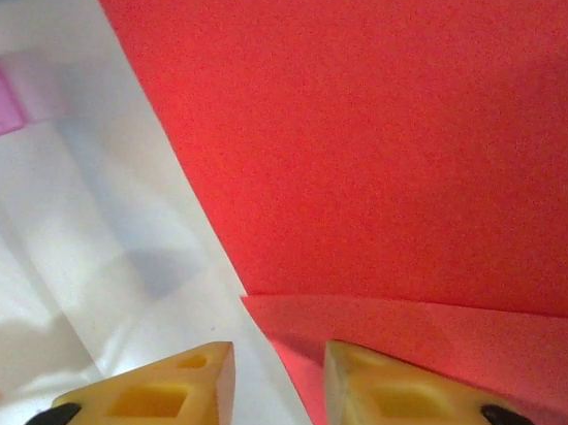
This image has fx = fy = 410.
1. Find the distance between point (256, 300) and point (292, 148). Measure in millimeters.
49
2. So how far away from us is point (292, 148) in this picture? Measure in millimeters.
80
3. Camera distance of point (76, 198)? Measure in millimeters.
223
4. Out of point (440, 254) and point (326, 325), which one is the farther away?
point (326, 325)
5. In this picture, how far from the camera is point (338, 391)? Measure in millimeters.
77
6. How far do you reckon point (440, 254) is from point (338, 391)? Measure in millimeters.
33
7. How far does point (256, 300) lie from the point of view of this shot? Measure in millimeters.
111
